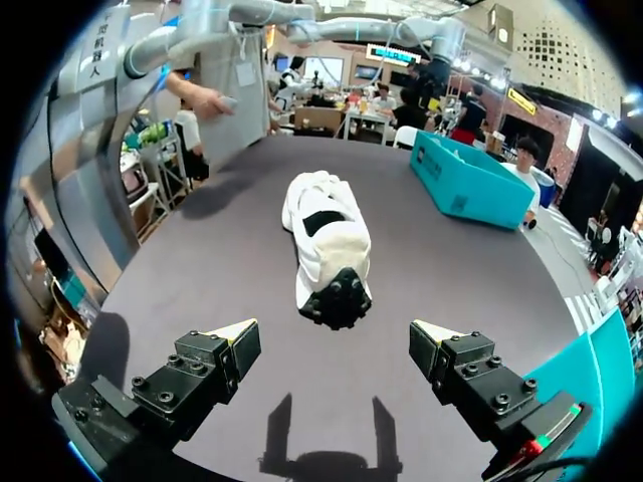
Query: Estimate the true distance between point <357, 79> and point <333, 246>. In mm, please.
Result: Roughly 6562 millimetres.
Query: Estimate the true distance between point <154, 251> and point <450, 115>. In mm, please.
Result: Roughly 5359 millimetres.
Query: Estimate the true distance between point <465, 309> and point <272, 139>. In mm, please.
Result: Roughly 969 millimetres.
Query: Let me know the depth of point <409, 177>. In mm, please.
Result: Maybe 632 millimetres.
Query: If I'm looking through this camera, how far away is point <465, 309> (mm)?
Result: It's about 269 millimetres away.
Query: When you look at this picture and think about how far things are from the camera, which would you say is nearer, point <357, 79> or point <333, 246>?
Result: That's point <333, 246>.
